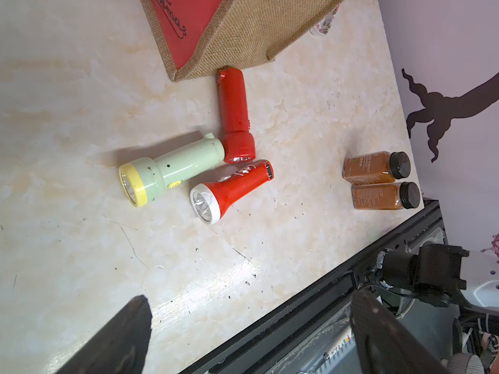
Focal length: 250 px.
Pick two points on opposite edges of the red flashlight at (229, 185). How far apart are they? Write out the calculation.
True span ≈ 11.3 cm
Edge pixels: (196, 211), (263, 160)
Apparent span = √((263 − 196)² + (211 − 160)²) = 84 px
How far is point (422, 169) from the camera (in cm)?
73.6
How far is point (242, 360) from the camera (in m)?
0.335
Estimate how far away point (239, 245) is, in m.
0.356
